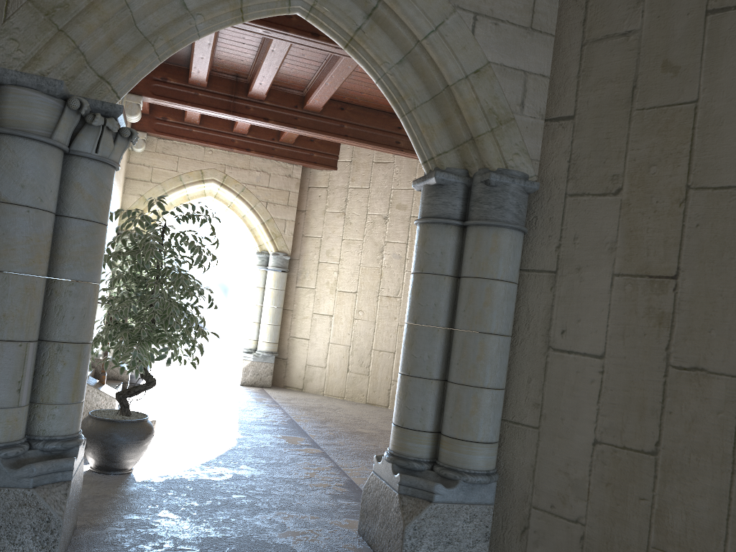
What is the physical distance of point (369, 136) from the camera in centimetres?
694

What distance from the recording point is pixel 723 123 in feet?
7.75

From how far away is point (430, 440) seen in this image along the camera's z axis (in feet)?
9.22

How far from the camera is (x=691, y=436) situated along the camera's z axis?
2.33 metres

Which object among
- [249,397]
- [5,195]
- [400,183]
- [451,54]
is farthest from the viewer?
[400,183]

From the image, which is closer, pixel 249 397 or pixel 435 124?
pixel 435 124

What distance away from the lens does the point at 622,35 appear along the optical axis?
2668mm

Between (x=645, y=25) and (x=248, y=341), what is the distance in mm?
6549

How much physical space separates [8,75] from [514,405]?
233cm

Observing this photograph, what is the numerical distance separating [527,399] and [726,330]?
845mm

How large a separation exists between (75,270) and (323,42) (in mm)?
2810

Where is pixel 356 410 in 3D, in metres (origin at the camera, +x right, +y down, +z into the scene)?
(-0.13, 1.20, 7.24)

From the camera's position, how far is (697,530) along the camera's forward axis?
7.49 feet

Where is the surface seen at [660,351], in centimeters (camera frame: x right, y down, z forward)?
(112, 17, 243)

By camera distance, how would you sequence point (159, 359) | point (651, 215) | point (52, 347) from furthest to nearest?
point (159, 359)
point (651, 215)
point (52, 347)

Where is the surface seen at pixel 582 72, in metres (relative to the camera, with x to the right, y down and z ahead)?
(0.94, -1.02, 2.78)

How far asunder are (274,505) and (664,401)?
6.66 feet

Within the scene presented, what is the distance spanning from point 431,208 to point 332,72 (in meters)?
3.22

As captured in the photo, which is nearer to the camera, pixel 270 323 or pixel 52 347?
pixel 52 347

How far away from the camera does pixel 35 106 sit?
2.18 m

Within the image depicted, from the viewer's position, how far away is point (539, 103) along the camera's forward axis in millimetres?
2797

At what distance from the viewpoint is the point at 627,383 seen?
2.51 meters

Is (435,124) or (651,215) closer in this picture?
(651,215)
